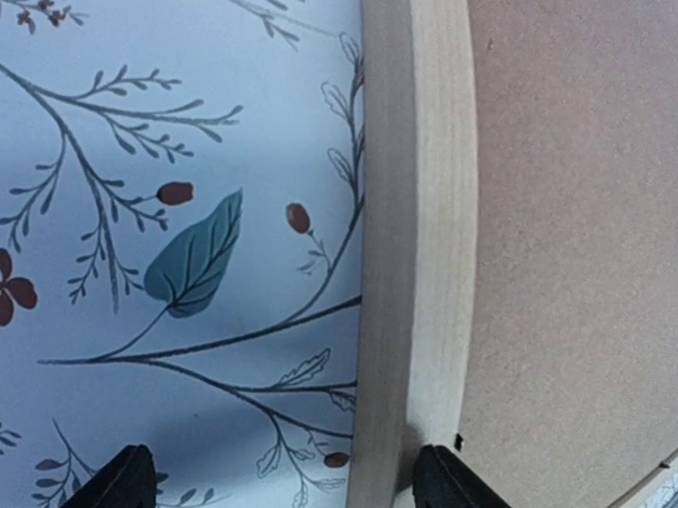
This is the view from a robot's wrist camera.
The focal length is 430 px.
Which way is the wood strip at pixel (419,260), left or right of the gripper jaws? right
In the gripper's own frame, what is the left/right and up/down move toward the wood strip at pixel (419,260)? right 0.030m, up 0.046m
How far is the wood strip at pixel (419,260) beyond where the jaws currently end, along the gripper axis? 0.020m
